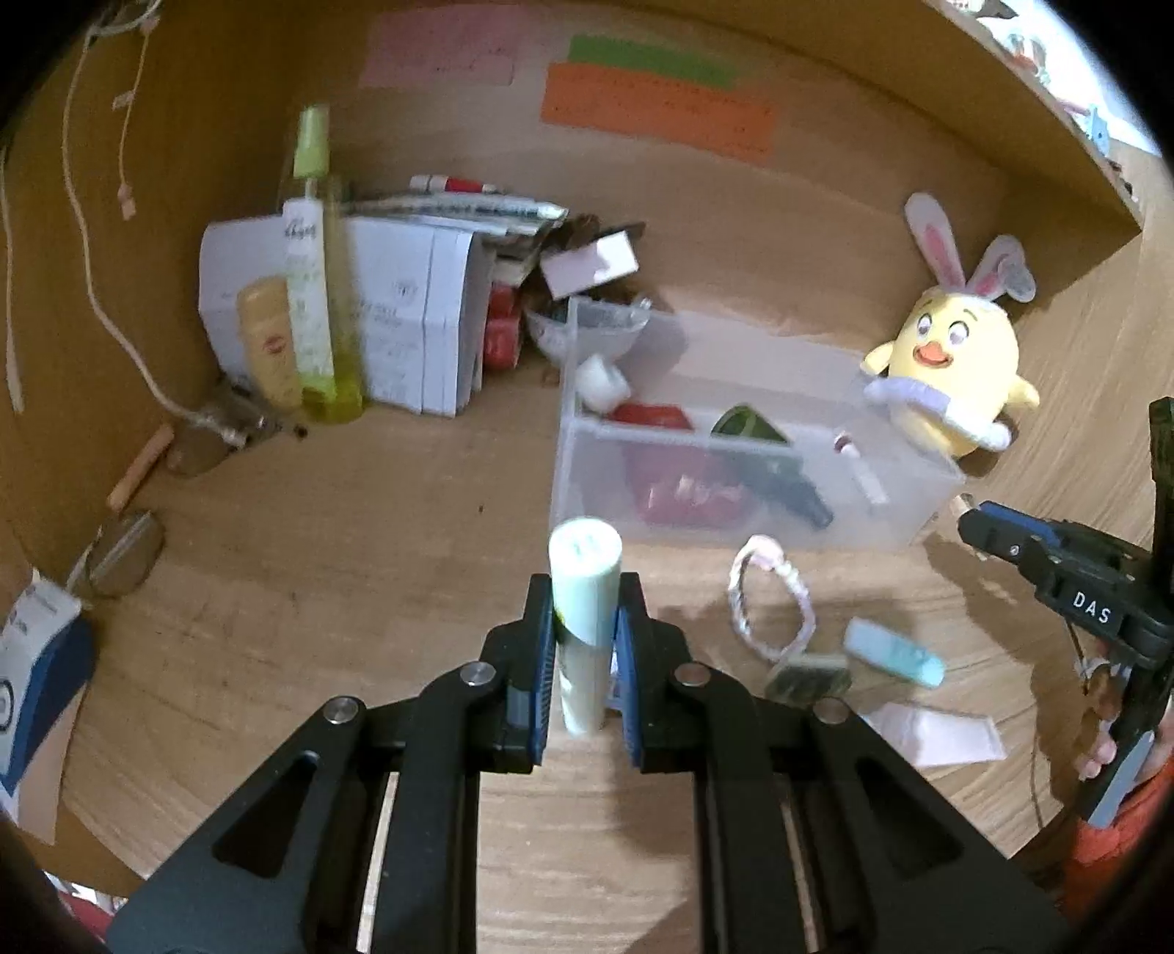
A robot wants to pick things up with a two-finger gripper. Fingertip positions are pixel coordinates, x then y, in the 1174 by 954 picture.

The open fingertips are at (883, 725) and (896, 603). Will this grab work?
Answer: No

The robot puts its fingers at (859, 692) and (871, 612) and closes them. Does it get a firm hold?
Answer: Yes

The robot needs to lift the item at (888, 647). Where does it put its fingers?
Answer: [[833, 624], [943, 688]]

